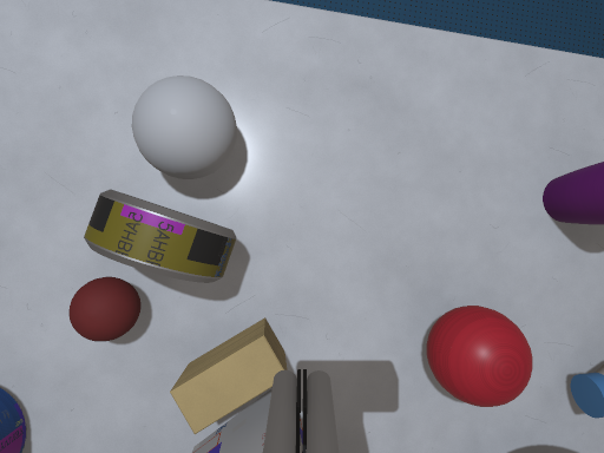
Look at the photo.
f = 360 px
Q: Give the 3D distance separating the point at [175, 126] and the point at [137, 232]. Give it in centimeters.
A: approximately 6.6 cm
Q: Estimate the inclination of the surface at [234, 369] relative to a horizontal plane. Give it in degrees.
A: approximately 0 degrees
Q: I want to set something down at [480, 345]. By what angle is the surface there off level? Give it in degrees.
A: approximately 36 degrees
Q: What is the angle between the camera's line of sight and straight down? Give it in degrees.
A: approximately 5 degrees
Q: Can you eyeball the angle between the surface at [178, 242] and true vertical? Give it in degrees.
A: approximately 66 degrees
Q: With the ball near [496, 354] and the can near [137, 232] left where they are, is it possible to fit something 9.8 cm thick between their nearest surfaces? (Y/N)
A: Y
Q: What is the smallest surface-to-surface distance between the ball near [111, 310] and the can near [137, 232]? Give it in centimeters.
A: approximately 2.1 cm
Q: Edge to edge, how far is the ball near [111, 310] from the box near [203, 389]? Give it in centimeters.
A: approximately 4.6 cm
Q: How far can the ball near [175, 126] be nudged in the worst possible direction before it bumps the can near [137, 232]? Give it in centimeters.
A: approximately 2.1 cm
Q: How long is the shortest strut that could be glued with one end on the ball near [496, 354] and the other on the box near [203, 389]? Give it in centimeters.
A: approximately 10.0 cm
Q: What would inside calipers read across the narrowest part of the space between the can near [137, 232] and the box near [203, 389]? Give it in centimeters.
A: approximately 4.3 cm
